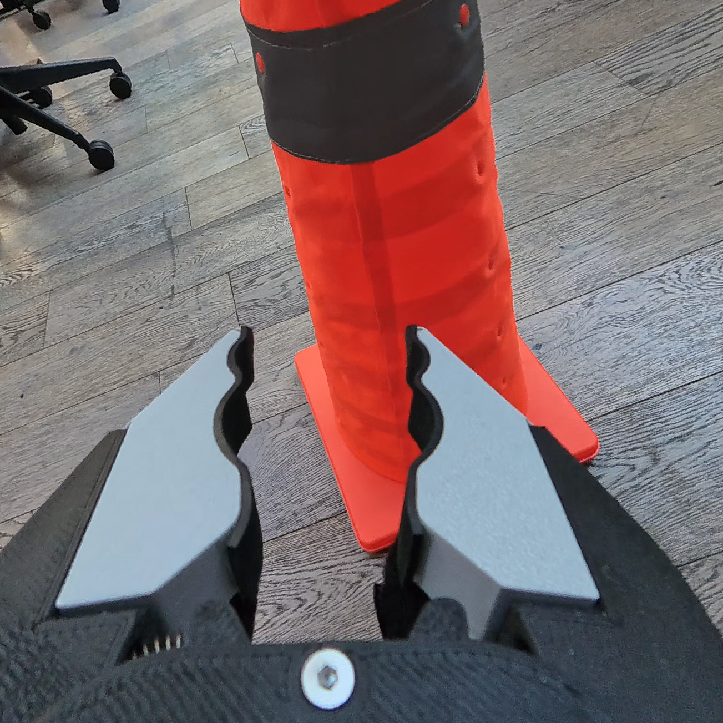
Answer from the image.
- Of pixel 449,277 and pixel 41,404, is the latter farther from the camera? Yes or no?
- yes
- Can you measure pixel 520,78 to pixel 224,277? Measure in m. Roughly is fine.
- 0.73 meters
- please estimate depth for pixel 569,560
Measure in m. Roughly is fine.
- 0.07 meters
- Please tell me whether pixel 255,7 or pixel 224,277 is farther from the camera.
- pixel 224,277
- I want to know how far pixel 641,566 is from the camera. Measure in m. Roughly is fine.
- 0.07 meters
- how far away is pixel 520,78 from the camera in this shot
Measure in m. Roughly is fine.
- 0.95 meters
- Distance, pixel 569,560 to pixel 255,7? Measure in m. Roughly is fine.
- 0.23 meters
